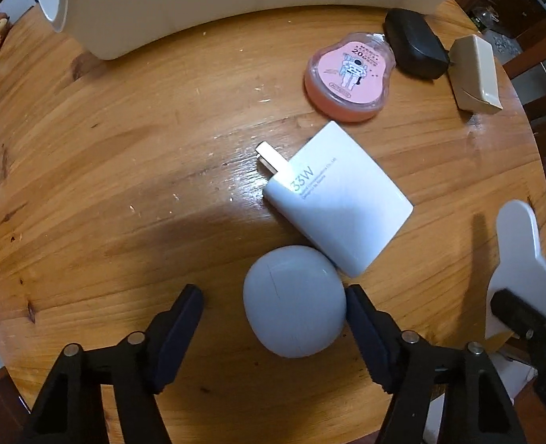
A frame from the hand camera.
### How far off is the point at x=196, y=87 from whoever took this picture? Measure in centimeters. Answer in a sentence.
The camera is separated from the point at x=196, y=87 by 11.9 centimeters.

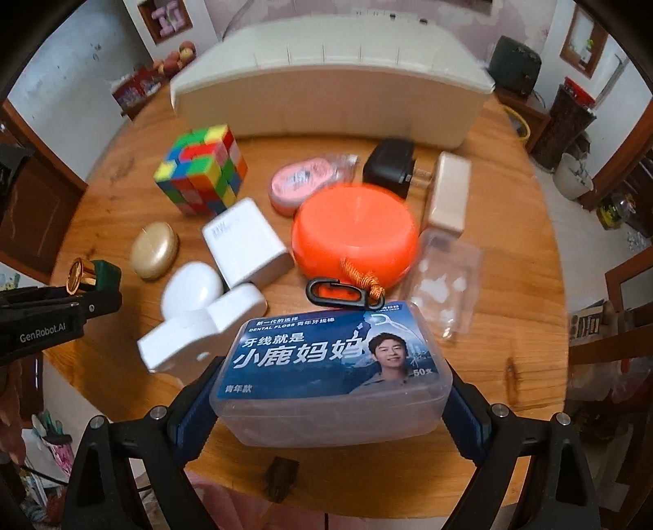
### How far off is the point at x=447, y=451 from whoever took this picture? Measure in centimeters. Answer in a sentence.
The camera is separated from the point at x=447, y=451 by 12.9 centimeters.

